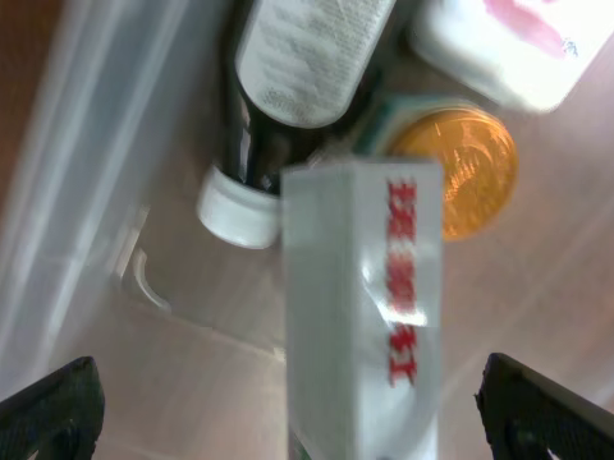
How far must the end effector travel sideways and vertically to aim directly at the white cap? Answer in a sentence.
Correction is 0.019 meters to the left and 0.016 meters up.
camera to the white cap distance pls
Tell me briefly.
Somewhere near 0.141 meters.
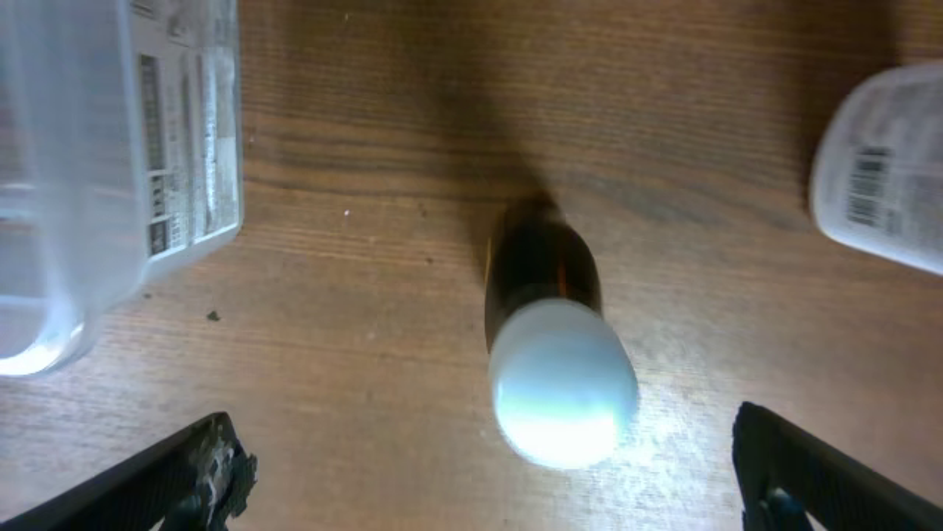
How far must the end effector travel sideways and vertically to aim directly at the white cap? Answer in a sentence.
Correction is 0.019 meters to the right and 0.011 meters up.
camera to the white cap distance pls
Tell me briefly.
Somewhere near 0.092 meters.
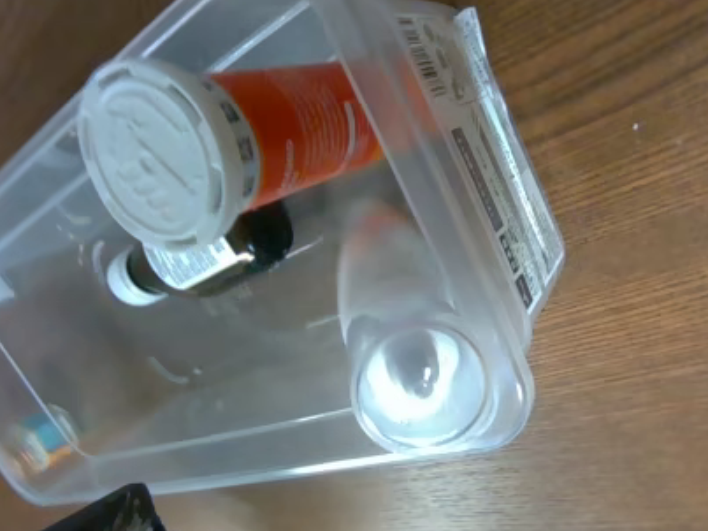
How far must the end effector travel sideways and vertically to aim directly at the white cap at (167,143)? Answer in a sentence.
Correction is 0.046 meters to the left and 0.056 meters up.
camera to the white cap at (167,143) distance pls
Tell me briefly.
Somewhere near 0.099 meters.
